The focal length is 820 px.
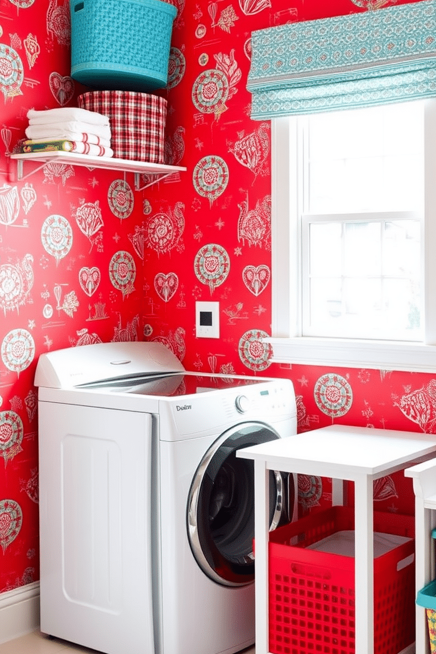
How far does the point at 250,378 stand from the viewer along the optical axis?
3.18m

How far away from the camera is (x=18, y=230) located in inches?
122

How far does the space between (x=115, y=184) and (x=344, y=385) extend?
131cm

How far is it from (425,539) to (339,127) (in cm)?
157

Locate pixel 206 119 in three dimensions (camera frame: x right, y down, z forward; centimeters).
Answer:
(-5, -87, 341)

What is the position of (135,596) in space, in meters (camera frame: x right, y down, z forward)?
(-0.28, 0.91, 2.78)

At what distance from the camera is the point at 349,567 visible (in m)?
2.47

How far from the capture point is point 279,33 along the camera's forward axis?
3.10 meters

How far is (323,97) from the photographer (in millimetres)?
3002

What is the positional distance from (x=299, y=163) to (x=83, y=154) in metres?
0.84

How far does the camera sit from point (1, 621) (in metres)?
3.05

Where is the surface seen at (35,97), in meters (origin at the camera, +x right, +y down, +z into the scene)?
(-0.70, -0.89, 3.15)

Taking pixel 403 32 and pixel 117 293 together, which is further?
pixel 117 293

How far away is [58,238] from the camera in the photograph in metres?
3.26

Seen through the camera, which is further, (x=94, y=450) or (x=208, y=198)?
(x=208, y=198)

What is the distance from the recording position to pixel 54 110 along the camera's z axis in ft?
9.73

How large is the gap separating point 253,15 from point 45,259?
4.20 ft

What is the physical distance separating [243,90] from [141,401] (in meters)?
1.38

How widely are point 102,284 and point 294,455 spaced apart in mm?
1306

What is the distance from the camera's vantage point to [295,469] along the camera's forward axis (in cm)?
252
